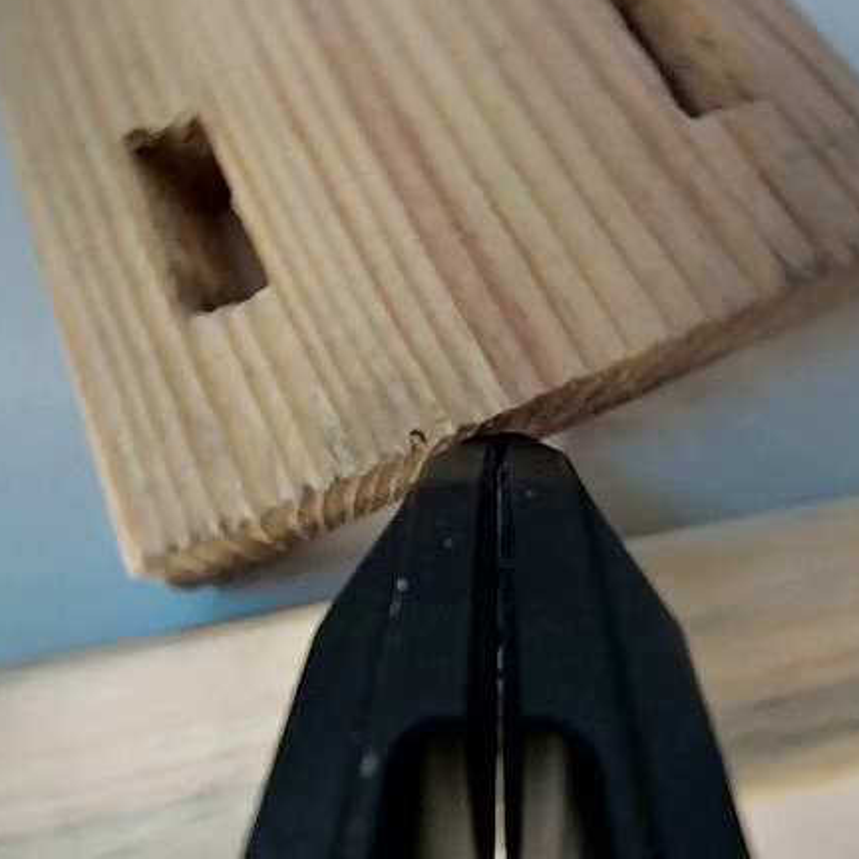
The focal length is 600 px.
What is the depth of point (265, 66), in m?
0.111
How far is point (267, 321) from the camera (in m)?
0.098
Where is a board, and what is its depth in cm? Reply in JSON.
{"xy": [392, 181], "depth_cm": 10.2}
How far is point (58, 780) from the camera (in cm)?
8.3
